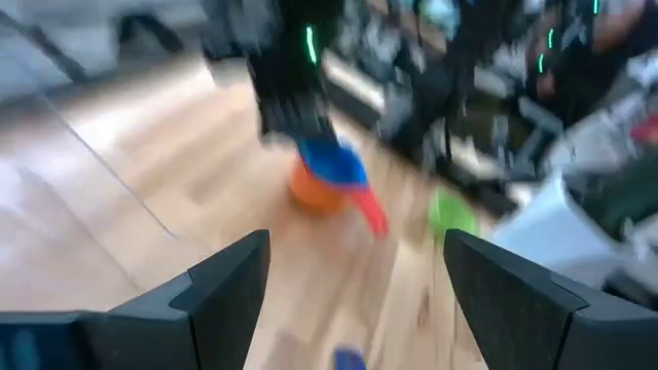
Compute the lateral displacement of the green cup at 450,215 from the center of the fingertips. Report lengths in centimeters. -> Something like 17.3 centimeters right.
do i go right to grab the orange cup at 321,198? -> nope
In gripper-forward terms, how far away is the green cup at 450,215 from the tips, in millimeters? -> Close to 371 millimeters.
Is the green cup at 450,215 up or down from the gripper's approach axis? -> To aim directly at the green cup at 450,215, the end effector must shift, in its own frame, down.
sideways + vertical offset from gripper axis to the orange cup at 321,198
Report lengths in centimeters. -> The gripper should go 2.3 centimeters left and 8.8 centimeters down.
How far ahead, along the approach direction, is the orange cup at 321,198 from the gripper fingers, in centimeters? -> 25.9 centimeters or so.
